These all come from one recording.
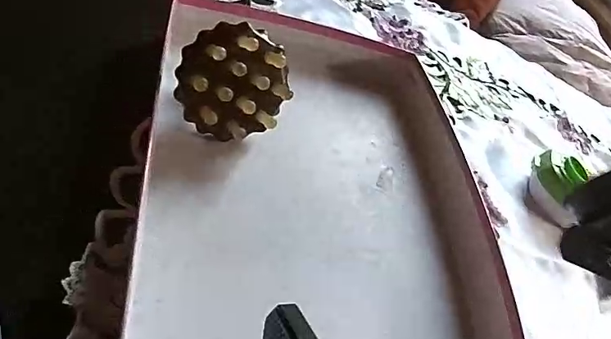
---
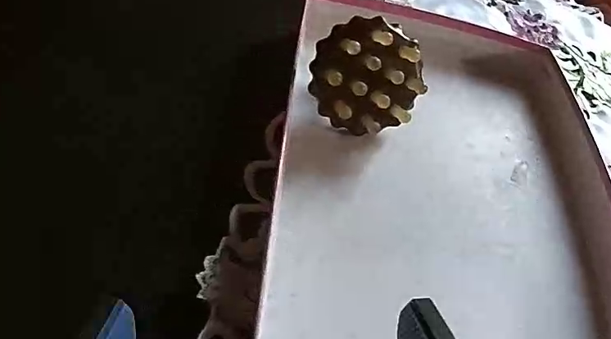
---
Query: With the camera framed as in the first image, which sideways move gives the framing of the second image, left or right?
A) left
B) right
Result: A)
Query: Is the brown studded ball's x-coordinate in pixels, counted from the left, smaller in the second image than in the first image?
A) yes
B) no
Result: B)
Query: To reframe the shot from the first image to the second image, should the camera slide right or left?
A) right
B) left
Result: B)
